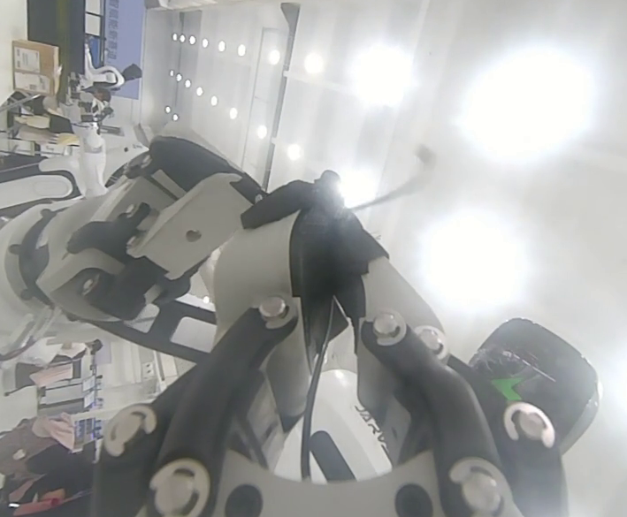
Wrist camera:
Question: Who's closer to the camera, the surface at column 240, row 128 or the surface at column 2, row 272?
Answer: The surface at column 2, row 272 is in front.

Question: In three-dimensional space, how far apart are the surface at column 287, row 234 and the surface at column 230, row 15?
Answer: I'd say 8.0 meters.

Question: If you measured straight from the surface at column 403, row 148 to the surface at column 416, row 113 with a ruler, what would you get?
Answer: Straight line: 0.5 meters.

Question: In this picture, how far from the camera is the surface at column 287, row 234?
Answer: Its depth is about 0.1 meters.

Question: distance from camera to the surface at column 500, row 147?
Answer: Somewhere near 4.0 meters.

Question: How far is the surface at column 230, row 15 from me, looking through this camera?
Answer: It's about 6.7 meters away.

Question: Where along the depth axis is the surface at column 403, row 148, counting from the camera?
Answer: Roughly 4.9 meters from the viewpoint.

